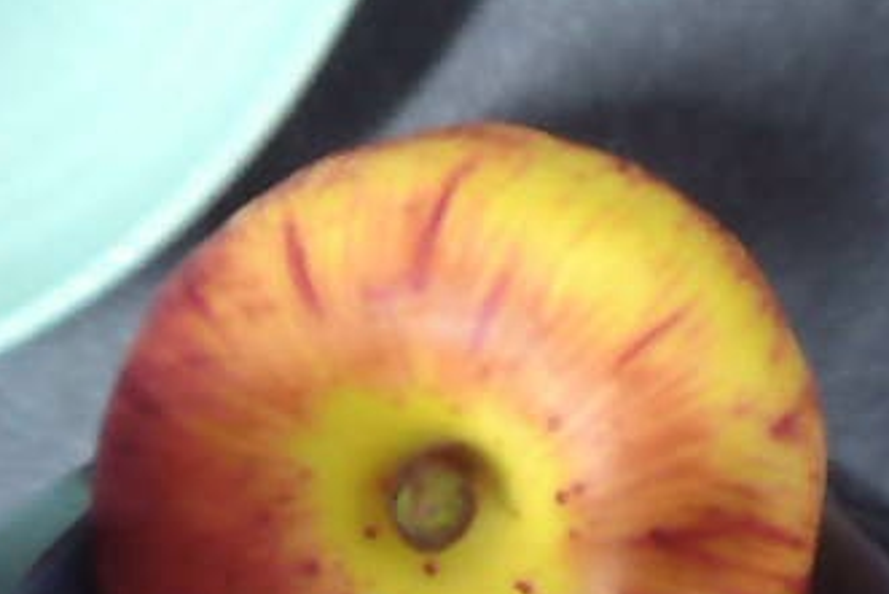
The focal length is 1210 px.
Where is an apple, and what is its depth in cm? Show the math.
Position in the image: (460, 469)
Endpoints: (94, 523), (822, 473)
Size in pixels = sqrt((822 - 94)**2 + (523 - 473)**2) = 730 px
Physical size ~ 6.4 cm
Distance = focal length * physical size / size in pixels = 1210 * 6.4 / 730 = 10.6 cm
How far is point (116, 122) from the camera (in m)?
0.17
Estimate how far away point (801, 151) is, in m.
0.16
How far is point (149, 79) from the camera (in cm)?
16.4
